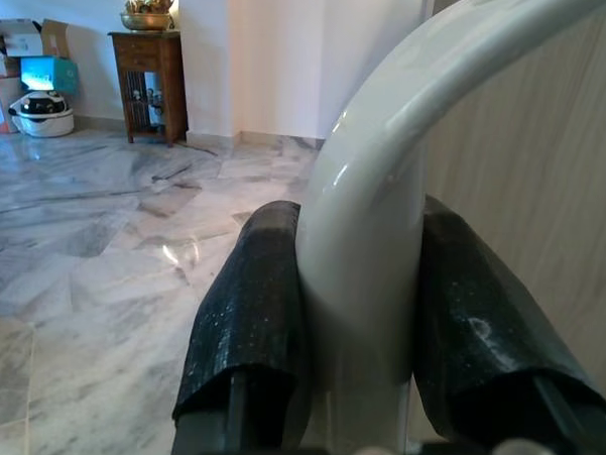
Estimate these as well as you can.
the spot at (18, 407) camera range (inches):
37.0
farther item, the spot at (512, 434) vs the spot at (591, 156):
spot at (591, 156)
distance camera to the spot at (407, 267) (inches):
2.5
